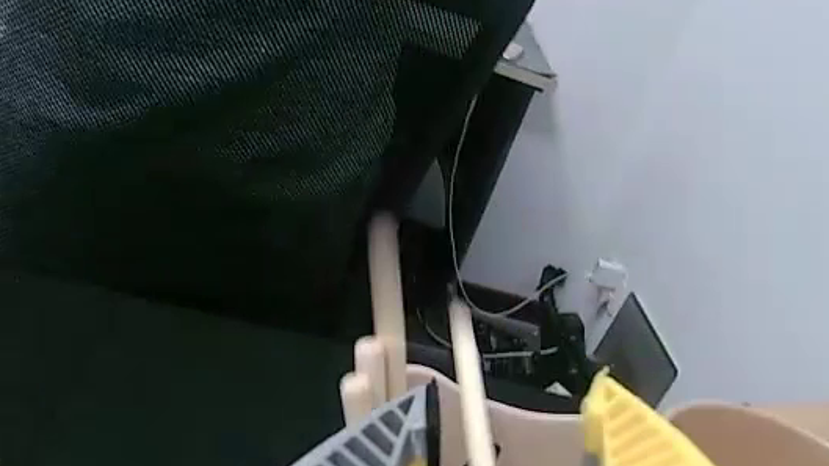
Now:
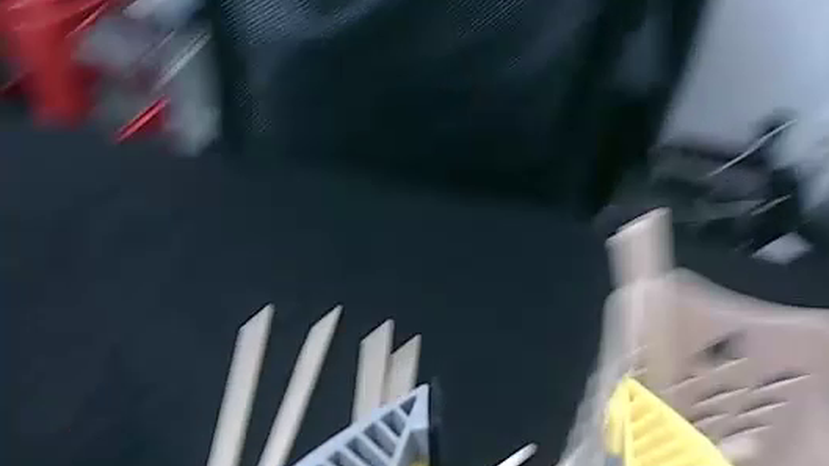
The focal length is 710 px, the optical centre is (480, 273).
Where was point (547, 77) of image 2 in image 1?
[341, 197]
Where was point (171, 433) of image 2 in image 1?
out of view
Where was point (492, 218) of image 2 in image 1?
[261, 334]
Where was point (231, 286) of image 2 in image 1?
out of view
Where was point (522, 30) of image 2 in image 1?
[317, 146]
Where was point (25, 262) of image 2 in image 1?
out of view
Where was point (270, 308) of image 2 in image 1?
out of view
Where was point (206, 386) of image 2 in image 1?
out of view
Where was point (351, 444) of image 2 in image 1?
on the gripper
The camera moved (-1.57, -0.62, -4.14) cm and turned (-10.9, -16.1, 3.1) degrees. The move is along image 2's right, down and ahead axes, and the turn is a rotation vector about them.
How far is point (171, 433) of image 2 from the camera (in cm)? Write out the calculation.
Same point in image 1: out of view, so can't triangulate
Estimated depth ≈ 33.9 cm
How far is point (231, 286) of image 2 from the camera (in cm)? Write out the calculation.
Same point in image 1: out of view, so can't triangulate
Estimated depth ≈ 40.8 cm
